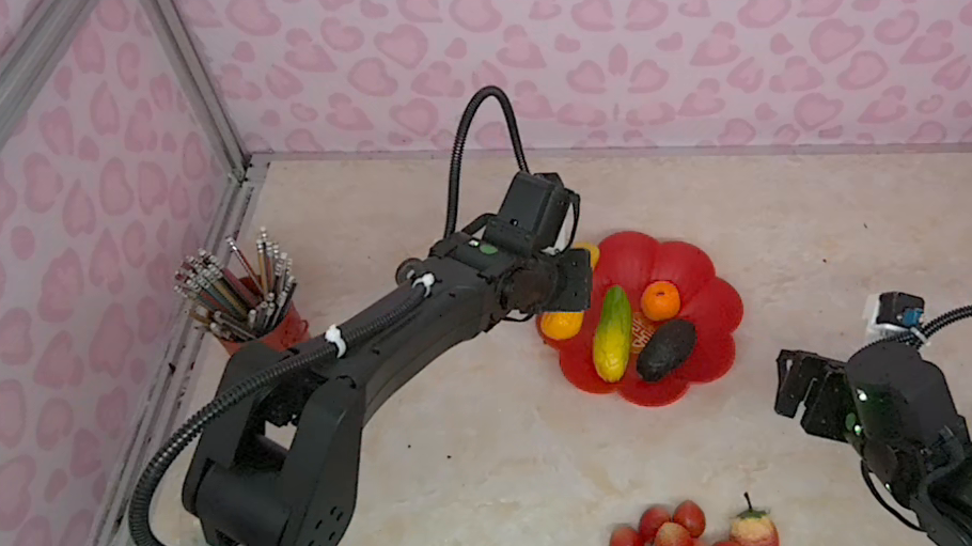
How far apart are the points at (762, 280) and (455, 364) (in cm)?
42.2
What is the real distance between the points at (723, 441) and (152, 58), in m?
0.88
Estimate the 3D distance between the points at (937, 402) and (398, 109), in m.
0.87
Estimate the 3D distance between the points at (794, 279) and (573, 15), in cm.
46.8
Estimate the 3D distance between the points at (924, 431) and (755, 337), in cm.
43.8
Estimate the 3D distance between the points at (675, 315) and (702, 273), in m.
0.07
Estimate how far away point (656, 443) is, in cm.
94.0
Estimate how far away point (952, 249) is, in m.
1.12
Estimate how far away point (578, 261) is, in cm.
84.0
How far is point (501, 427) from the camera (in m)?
0.95
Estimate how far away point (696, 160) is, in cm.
122.9
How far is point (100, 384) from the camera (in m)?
0.95
